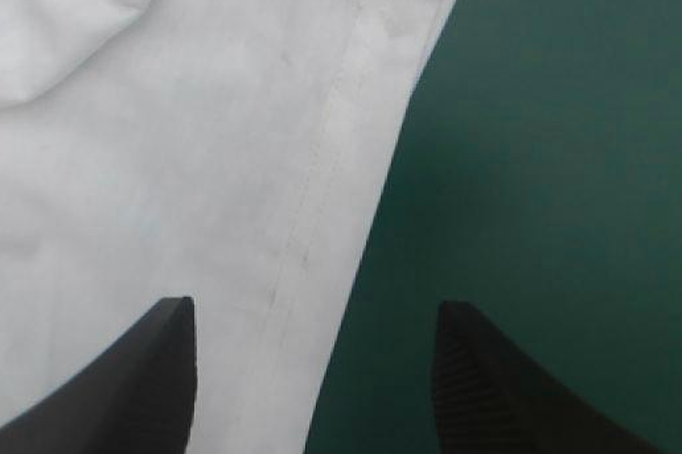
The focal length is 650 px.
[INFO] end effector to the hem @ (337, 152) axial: 2.9 inches
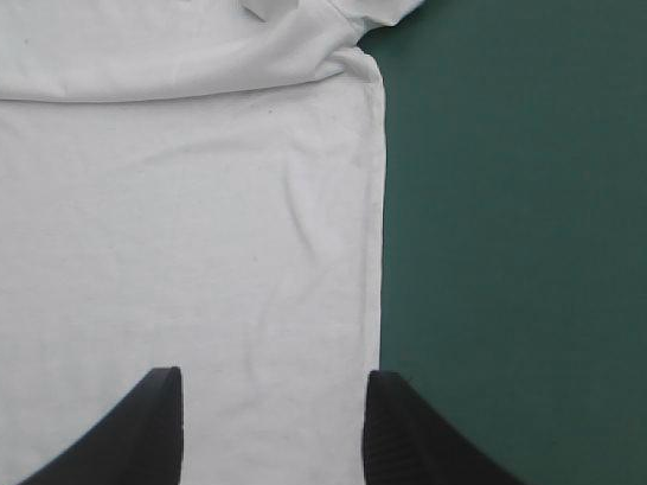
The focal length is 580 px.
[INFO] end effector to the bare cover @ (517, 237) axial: 10.4 inches
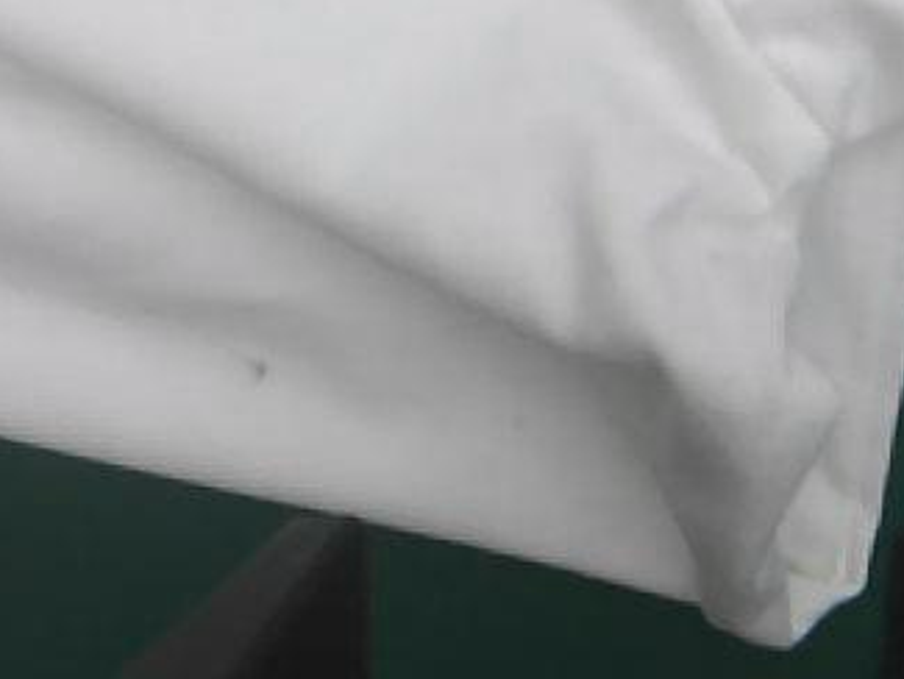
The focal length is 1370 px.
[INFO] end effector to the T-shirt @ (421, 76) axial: 2.5 inches
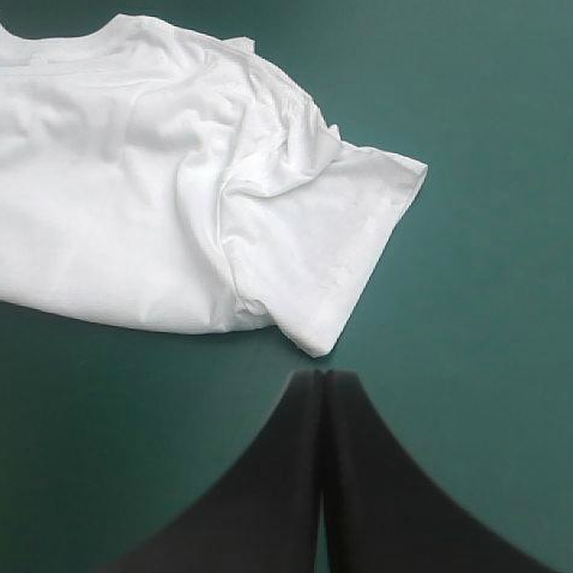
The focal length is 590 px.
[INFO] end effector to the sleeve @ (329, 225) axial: 13.4 inches
